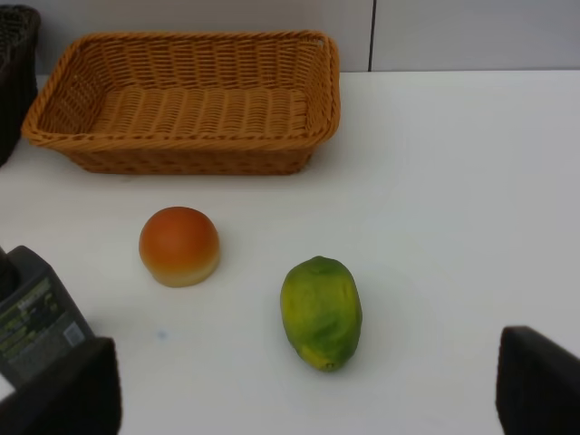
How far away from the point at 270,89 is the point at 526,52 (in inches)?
12.22

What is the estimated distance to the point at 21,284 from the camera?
0.342 metres

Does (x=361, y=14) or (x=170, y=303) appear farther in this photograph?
(x=361, y=14)

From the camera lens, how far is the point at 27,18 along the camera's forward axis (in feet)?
1.995

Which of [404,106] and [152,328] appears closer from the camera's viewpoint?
[152,328]

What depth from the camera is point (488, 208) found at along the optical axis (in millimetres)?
530

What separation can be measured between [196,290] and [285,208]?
0.398ft

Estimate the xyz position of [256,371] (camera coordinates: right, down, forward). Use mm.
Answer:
(-27, 115, 418)

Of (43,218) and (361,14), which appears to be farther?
(361,14)

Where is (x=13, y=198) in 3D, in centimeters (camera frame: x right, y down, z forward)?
(-27.3, -1.9, 54.6)

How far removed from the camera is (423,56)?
0.677 m

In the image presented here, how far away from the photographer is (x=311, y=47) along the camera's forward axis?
0.629 meters

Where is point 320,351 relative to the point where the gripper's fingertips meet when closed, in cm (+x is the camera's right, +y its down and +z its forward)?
(1.7, 6.1, 25.8)

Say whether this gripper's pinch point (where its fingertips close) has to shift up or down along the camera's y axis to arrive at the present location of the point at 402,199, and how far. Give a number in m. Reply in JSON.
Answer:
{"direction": "up", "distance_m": 0.048}

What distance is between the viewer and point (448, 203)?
1.756 ft

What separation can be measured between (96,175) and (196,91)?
0.166m

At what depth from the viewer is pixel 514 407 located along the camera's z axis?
0.364ft

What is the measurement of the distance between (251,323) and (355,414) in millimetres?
108

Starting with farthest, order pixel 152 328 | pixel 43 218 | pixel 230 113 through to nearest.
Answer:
pixel 230 113 > pixel 43 218 > pixel 152 328

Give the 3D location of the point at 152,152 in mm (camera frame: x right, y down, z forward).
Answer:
(-132, -62, 523)

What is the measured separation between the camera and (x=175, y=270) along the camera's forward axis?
0.448 m

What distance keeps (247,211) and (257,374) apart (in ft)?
0.558

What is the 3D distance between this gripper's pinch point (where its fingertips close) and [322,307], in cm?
26.1

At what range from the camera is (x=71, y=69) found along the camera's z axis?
1.958 ft

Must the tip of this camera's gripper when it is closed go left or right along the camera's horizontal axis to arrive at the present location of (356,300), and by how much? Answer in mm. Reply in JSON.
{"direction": "right", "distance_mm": 43}

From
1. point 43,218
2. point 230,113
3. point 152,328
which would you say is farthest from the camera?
point 230,113

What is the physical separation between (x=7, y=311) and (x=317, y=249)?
25.4 centimetres
